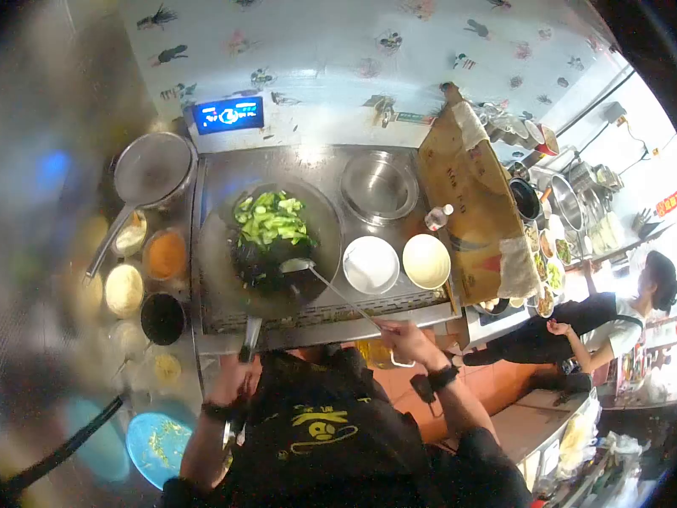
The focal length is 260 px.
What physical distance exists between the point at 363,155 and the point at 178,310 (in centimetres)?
92.7

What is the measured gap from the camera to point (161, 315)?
2.102 feet

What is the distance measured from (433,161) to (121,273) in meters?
1.281

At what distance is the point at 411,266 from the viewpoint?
87.9 cm

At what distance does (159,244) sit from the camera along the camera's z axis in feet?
2.249

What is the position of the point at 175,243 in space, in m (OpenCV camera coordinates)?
(-0.514, -0.035, 0.708)

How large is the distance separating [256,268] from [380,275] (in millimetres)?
416

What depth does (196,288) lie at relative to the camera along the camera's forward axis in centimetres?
74.7

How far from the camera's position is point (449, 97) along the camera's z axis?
2.594ft

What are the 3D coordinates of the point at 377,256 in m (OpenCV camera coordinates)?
(0.136, 0.008, 0.888)

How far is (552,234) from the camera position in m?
1.111

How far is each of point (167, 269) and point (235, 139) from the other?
0.538m

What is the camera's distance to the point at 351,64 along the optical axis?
0.691 m

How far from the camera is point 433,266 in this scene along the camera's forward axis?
904mm

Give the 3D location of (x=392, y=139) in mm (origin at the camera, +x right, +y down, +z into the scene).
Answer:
(248, -517, 1080)

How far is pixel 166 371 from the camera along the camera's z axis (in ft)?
2.038
